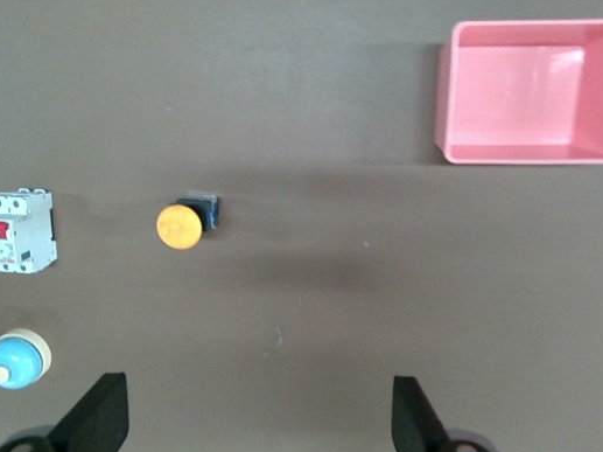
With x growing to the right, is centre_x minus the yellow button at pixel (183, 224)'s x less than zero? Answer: No
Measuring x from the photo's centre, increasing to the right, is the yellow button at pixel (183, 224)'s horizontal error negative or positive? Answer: Negative
